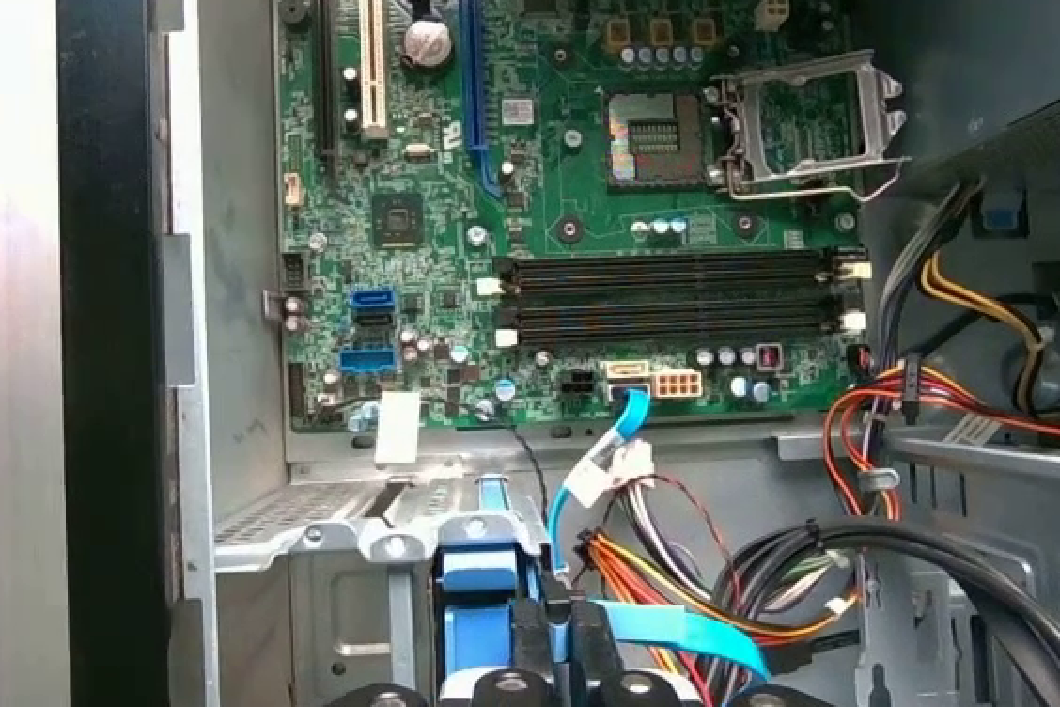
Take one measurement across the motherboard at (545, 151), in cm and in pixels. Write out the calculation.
True size ~ 24.2 cm
Edge pixels: (281, 158), (873, 143)
Size in pixels = sqrt((873 - 281)**2 + (158 - 143)**2) = 592 px
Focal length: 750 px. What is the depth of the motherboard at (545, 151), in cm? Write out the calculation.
Distance from the camera = focal length * true size / size in pixels = 750 * 24.2 / 592 = 30.7 cm
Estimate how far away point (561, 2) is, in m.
0.318
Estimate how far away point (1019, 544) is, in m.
0.231
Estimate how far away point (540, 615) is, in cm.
14.6
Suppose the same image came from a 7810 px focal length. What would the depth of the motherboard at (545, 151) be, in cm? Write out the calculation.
Distance from the camera = focal length * true size / size in pixels = 7810 * 24.2 / 592 = 319.3 cm
